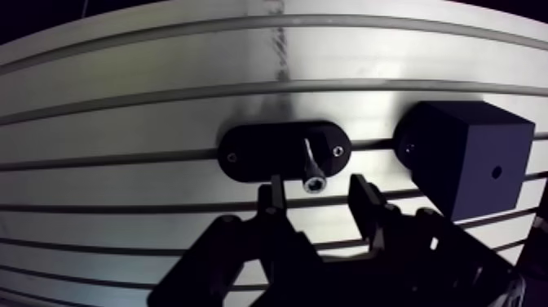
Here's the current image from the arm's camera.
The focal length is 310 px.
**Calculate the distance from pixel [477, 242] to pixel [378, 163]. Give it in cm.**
~15.4 centimeters

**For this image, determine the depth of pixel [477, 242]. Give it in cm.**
~10.4 centimeters

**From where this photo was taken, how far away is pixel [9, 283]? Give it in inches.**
~12.6 inches

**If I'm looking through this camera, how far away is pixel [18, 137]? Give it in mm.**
~240 millimeters

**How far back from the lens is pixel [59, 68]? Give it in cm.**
~21.9 centimeters

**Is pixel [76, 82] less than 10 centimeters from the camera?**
No

